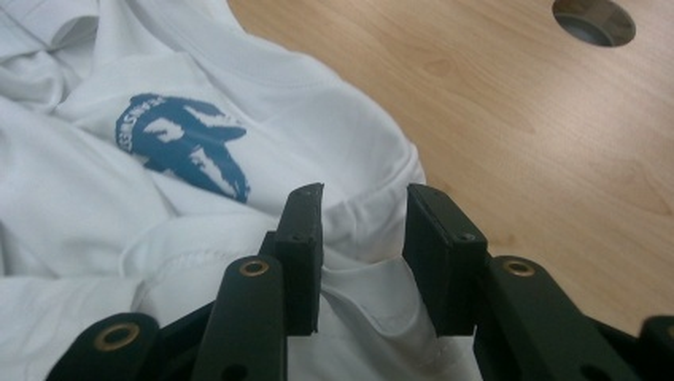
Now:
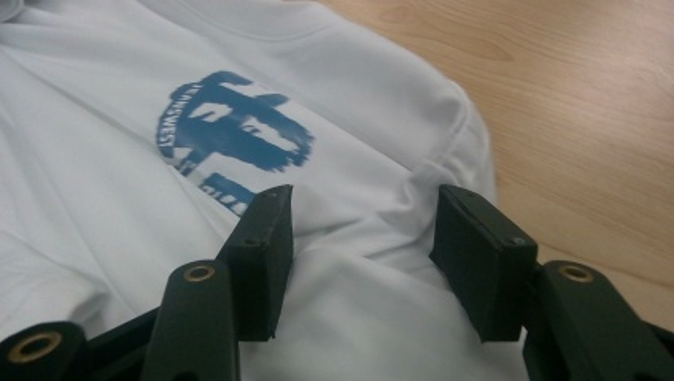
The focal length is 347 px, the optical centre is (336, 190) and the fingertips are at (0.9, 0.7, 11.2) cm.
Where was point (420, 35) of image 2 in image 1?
[459, 93]
